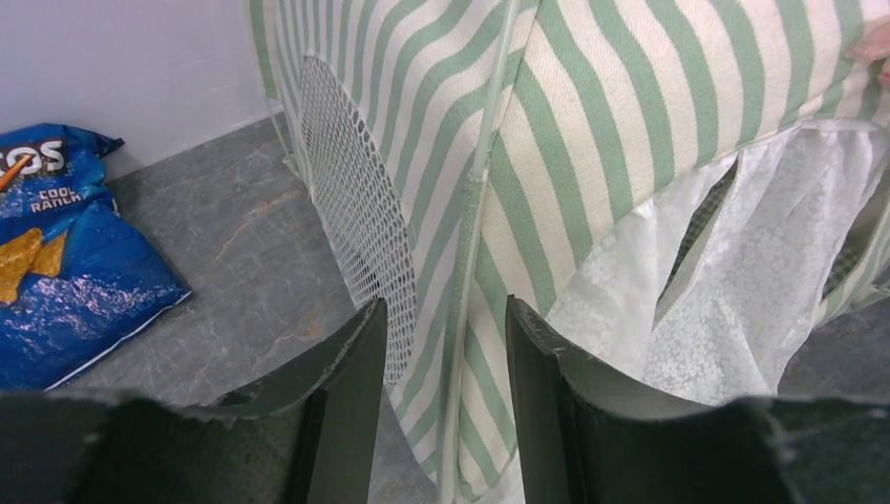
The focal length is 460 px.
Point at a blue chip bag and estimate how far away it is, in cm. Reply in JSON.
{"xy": [63, 273], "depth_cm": 39.1}
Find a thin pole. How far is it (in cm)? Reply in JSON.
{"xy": [488, 137], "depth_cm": 13.2}
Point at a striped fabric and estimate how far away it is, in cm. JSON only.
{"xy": [588, 126], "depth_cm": 13.7}
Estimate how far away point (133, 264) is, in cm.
41.5
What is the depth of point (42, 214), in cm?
40.1
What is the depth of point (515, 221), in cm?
14.4
